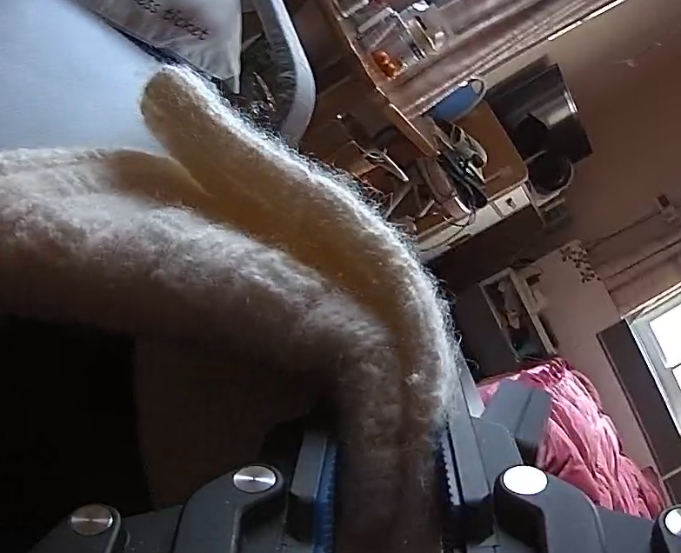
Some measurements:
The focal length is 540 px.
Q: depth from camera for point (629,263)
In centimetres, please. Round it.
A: 267 cm
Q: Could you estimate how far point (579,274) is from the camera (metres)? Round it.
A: 2.75 m
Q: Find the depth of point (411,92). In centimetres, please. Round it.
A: 175 cm
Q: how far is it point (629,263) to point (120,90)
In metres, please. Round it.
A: 2.91 m
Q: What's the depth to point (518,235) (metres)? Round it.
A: 2.77 m
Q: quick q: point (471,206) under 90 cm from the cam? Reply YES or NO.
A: NO
